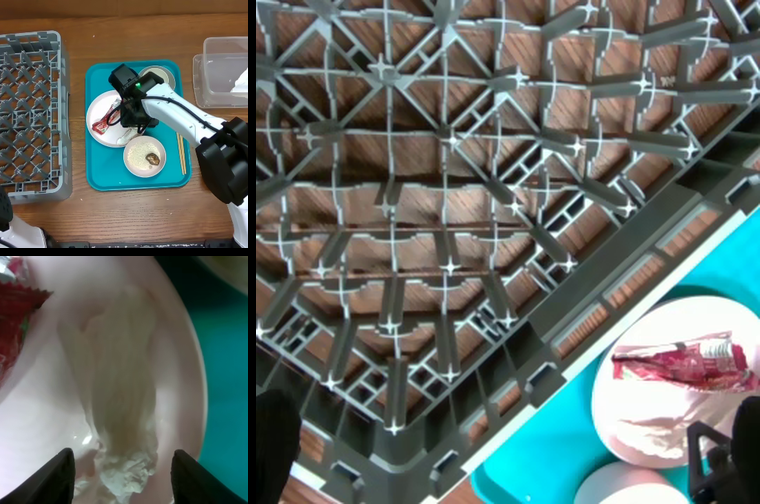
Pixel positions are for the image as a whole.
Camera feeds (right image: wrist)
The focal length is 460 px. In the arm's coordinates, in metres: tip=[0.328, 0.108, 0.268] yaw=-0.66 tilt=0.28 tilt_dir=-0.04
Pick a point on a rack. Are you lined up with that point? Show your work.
Rack: at (419, 182)
Where the gripper would land: (437, 196)
Gap right in the picture ≈ -0.013 m
Gap up in the picture ≈ 0.012 m
Picture right, in the arm's axes = (cos(yaw), sin(yaw)) = (cos(-0.66), sin(-0.66)) = (0.790, -0.613)
Picture up, in the arm's axes = (-sin(yaw), cos(yaw)) = (0.613, 0.790)
Move = gap right * picture right + gap up * picture up = -0.013 * (0.790, -0.613) + 0.012 * (0.613, 0.790) = (-0.003, 0.017) m
Goal = tip + move = (0.328, 0.108) + (-0.003, 0.017) = (0.325, 0.125) m
Length of the move = sqrt((-0.003)^2 + 0.017^2) = 0.017 m
Lined up (within 0.02 m)? 0.017 < 0.02, so yes
